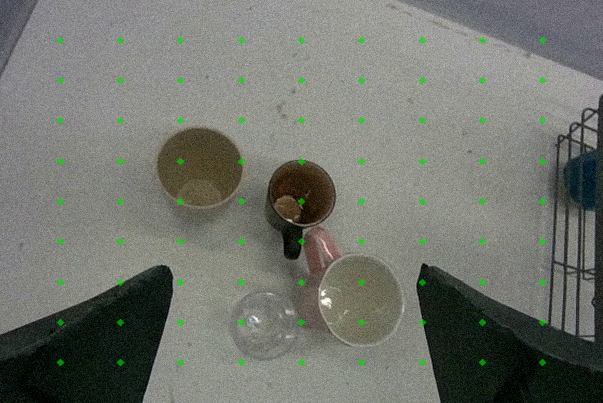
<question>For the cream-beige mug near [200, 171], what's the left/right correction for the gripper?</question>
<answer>left by 112mm</answer>
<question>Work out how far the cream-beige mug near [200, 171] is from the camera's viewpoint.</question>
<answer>451mm</answer>
